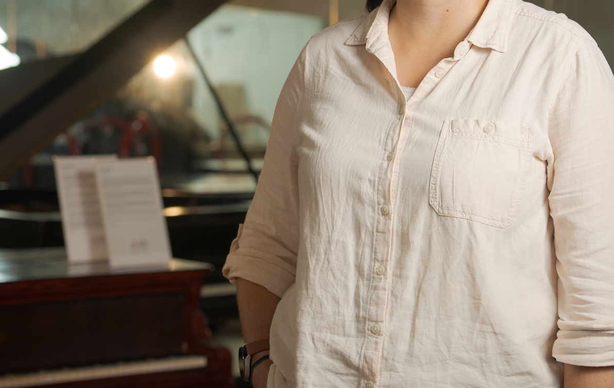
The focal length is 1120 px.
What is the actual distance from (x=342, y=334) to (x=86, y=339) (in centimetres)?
168

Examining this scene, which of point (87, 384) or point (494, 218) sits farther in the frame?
point (87, 384)

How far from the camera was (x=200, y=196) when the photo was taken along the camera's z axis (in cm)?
520

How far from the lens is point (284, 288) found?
141 centimetres

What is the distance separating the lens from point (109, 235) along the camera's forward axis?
2.97 m

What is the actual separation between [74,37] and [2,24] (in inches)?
21.7

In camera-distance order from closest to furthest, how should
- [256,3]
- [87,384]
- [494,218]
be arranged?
[494,218] → [87,384] → [256,3]

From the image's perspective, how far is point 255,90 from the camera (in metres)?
8.17

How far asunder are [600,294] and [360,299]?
250 mm

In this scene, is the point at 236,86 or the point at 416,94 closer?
the point at 416,94

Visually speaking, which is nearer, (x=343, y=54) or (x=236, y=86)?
(x=343, y=54)

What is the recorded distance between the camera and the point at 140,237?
3029mm

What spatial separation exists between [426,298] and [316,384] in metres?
0.16

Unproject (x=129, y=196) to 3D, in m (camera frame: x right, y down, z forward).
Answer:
(-0.48, 0.01, 3.04)

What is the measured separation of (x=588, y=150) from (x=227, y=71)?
280 inches

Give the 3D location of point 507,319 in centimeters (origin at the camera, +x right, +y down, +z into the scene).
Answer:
(21, 13, 119)

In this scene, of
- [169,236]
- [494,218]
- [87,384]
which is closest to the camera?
[494,218]

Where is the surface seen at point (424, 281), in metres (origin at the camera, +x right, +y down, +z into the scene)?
(0.12, 0.09, 1.21)

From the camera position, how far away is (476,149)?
3.88 ft

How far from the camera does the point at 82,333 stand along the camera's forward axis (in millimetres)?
2806

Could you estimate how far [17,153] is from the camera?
3.57m

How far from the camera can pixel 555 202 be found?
1.19m

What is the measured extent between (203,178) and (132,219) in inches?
166
